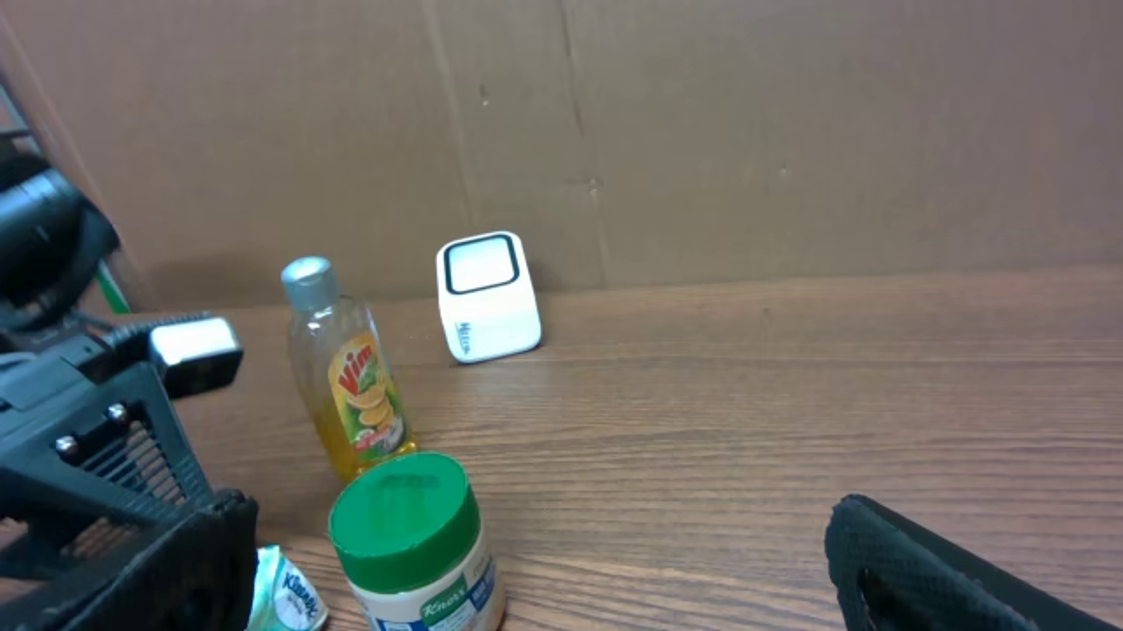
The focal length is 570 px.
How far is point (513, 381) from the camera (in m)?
0.506
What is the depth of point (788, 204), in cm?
55.6
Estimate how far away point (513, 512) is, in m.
0.359
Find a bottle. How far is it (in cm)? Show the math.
Location: (341, 368)
Endpoints: (295, 380), (379, 350)
Size in pixels = sqrt((379 - 295)**2 + (380 - 350)**2) = 89 px
True size ~ 5.8 cm
Depth = focal length * true size / size in pixels = 570 * 5.8 / 89 = 37.1 cm
